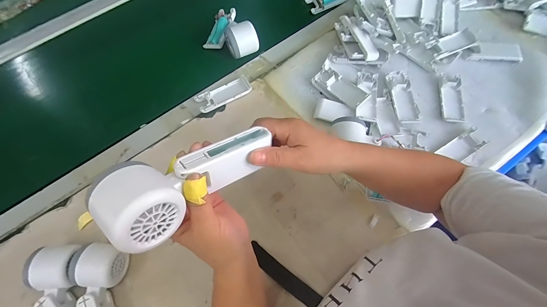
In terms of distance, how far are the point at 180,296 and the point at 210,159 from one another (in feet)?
0.921

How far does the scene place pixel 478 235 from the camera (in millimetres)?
247

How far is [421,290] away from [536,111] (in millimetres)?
462

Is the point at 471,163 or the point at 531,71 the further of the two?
the point at 531,71

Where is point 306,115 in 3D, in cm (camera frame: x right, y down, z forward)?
(6.1, -7.2, 48.5)

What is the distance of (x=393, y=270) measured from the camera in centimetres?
26.8

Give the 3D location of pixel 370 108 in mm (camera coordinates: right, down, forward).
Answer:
(178, -83, 470)

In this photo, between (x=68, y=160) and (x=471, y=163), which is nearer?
(x=471, y=163)

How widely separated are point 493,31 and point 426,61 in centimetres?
23.0

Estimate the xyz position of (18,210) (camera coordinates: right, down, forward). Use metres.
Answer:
(-0.425, 0.095, 0.441)

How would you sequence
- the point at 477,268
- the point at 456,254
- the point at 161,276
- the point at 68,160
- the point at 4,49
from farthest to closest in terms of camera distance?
1. the point at 68,160
2. the point at 4,49
3. the point at 161,276
4. the point at 456,254
5. the point at 477,268

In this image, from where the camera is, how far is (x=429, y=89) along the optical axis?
49.3cm

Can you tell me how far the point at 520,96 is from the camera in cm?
48.2

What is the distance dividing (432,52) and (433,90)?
84 mm

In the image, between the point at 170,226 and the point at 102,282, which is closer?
the point at 170,226

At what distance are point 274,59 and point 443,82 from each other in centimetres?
33.6

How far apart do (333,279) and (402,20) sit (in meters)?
0.536

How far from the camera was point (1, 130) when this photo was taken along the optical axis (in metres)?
0.755

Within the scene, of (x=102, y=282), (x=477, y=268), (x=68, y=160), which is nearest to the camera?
(x=477, y=268)

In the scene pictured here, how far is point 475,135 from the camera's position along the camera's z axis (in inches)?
17.90

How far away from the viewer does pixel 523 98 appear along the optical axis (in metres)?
0.477

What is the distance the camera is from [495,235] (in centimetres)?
22.6

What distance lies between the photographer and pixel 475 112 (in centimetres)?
48.1
